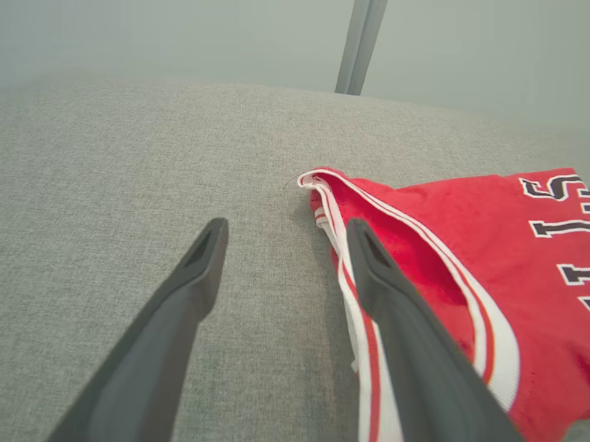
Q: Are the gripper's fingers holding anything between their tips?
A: No, there is nothing gripped between the fingertips.
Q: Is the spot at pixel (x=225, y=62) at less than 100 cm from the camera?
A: Yes.
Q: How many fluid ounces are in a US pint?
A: 16 fluid ounces
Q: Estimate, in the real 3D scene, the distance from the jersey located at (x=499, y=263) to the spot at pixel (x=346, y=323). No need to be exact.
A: That's roughly 9 cm.
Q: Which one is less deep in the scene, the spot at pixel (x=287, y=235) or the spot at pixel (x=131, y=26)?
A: It's the spot at pixel (x=287, y=235).
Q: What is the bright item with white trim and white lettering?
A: A red jersey
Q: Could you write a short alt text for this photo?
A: A robot gripper's two dark fingers reach over a grey surface beside a crumpled red garment with white trim.
